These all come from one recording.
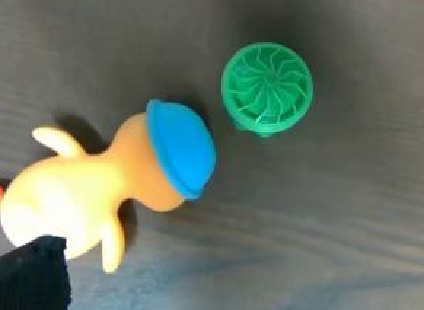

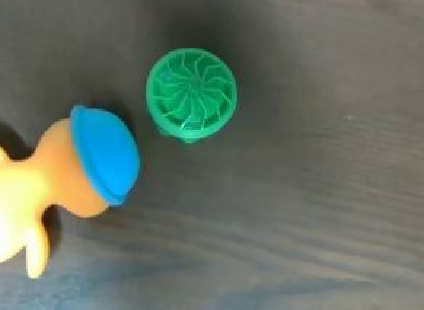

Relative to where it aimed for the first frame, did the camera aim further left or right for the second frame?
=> right
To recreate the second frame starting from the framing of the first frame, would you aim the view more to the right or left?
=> right
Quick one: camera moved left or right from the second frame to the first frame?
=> left
